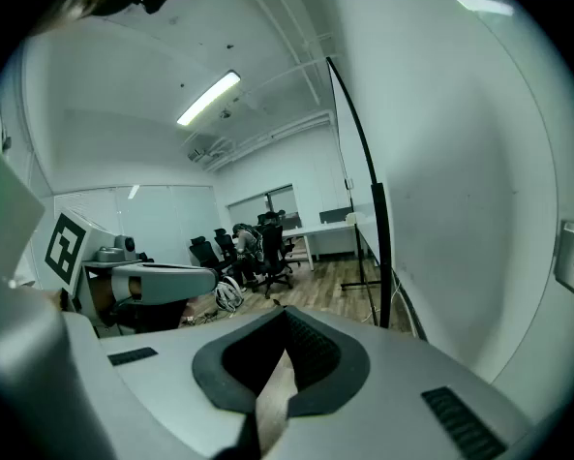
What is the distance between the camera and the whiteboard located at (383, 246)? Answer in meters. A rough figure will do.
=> Around 0.4 m.
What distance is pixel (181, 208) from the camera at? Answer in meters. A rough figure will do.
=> About 3.0 m from the camera.
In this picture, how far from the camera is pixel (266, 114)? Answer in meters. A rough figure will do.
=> The camera is 2.9 m from pixel (266, 114).
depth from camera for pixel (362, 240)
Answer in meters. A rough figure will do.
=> About 2.7 m from the camera.
